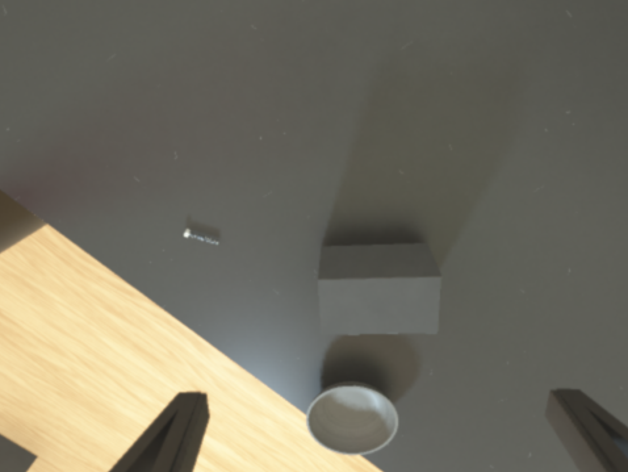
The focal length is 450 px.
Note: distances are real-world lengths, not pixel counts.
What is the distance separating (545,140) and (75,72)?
44.4cm

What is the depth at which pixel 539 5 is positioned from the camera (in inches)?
14.84

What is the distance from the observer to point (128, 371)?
1586 millimetres

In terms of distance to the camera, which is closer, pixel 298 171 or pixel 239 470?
pixel 298 171

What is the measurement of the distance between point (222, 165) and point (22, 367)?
5.238 feet

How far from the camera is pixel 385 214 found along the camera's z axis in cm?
45.8

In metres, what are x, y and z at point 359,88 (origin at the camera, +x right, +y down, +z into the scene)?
(0.041, -0.135, 0.411)

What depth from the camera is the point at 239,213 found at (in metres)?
0.466

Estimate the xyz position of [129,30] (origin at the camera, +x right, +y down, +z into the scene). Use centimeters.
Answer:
(-16.5, -18.3, 40.2)

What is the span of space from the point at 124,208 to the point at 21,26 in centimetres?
18.4

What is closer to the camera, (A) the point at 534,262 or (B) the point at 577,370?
(A) the point at 534,262

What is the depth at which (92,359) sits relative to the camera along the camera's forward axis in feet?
5.163

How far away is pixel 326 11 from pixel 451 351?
0.384 meters

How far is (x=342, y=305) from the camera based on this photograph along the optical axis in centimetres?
41.8

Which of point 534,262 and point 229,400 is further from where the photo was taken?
point 229,400

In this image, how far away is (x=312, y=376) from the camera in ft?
1.791

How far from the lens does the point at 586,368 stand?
1.705ft
